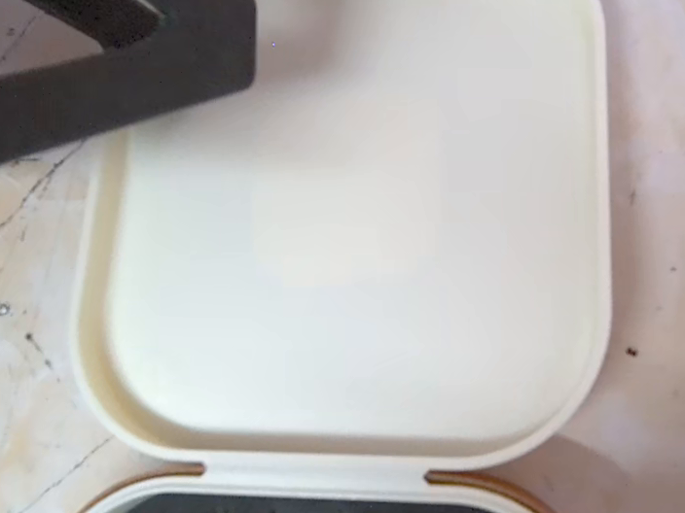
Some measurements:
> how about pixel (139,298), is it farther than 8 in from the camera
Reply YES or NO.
NO
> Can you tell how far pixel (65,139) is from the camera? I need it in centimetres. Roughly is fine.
Close to 11 cm.
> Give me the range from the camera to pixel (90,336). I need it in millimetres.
Maybe 147 mm.
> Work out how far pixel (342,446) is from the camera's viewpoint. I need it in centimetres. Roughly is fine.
Depth: 13 cm.
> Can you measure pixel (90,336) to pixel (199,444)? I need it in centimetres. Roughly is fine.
Around 3 cm, point to point.
